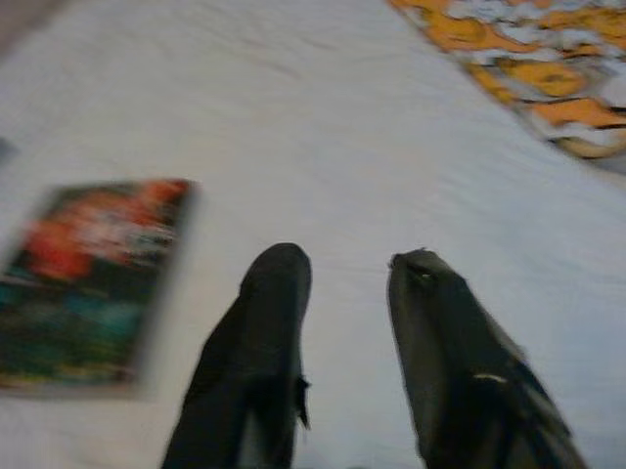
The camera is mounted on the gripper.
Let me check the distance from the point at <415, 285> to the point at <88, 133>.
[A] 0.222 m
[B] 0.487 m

B

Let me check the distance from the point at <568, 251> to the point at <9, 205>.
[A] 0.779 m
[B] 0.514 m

B

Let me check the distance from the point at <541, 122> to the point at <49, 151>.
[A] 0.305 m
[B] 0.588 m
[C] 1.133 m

B

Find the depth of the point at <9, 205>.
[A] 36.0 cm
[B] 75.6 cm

A

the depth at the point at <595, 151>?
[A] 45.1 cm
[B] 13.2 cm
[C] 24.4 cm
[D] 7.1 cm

A

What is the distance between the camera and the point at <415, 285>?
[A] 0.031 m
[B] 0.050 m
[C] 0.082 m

C

